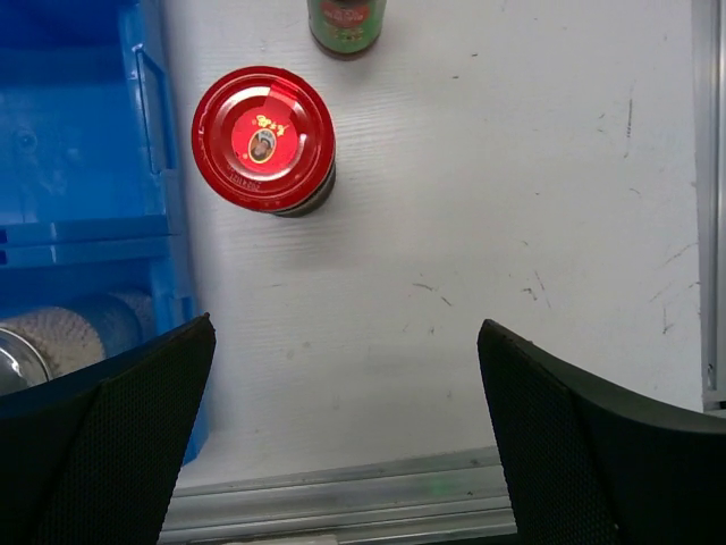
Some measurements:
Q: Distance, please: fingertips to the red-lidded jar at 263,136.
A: 10.5 centimetres from the fingertips.
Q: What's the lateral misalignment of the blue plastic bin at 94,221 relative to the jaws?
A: 14.1 centimetres to the left, more or less.
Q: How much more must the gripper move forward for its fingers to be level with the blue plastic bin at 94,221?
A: 9.4 centimetres more.
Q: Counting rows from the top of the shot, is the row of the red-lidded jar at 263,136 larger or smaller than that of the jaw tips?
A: The row number is smaller for the red-lidded jar at 263,136.
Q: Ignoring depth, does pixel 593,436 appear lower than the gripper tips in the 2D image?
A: Yes.
